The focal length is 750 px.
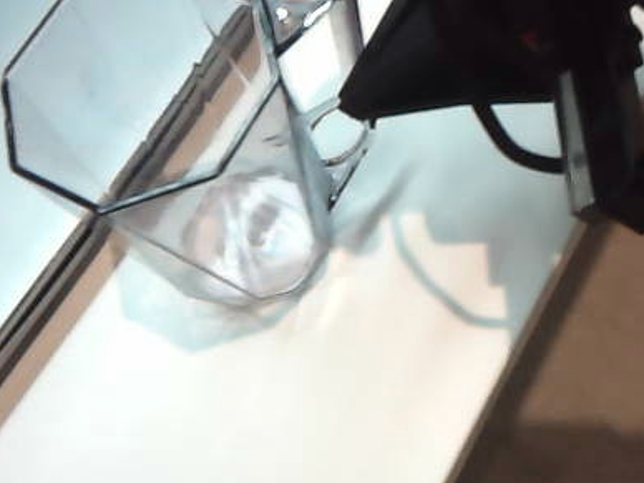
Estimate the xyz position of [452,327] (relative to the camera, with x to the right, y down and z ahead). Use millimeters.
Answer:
(47, 31, 267)

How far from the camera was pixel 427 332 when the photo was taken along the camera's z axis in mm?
268

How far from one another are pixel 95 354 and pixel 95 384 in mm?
12

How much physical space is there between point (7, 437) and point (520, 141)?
225mm

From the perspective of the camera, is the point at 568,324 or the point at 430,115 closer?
the point at 430,115

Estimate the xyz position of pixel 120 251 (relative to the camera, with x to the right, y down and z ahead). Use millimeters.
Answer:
(-81, 4, 310)

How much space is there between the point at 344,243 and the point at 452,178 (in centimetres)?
4.9

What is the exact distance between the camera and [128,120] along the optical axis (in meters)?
0.29

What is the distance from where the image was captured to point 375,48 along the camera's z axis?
237 mm

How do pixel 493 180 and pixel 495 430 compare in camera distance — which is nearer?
pixel 493 180

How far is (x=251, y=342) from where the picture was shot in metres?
0.28

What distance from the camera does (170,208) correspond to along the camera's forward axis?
0.671ft

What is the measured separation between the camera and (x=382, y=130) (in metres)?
0.31

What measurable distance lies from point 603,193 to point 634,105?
2.3cm

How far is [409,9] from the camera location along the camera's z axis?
0.743ft

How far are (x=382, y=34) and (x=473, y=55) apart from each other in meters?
0.03

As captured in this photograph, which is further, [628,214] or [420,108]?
[420,108]

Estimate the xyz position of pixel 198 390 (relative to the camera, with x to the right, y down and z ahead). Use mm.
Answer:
(-46, 55, 279)

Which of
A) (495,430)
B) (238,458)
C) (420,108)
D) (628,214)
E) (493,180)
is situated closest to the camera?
(628,214)

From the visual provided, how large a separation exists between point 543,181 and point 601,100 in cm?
12.0

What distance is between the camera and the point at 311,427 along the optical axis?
26.4 cm

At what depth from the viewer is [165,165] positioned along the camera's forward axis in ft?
1.04

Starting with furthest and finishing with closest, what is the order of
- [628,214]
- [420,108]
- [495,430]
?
1. [495,430]
2. [420,108]
3. [628,214]
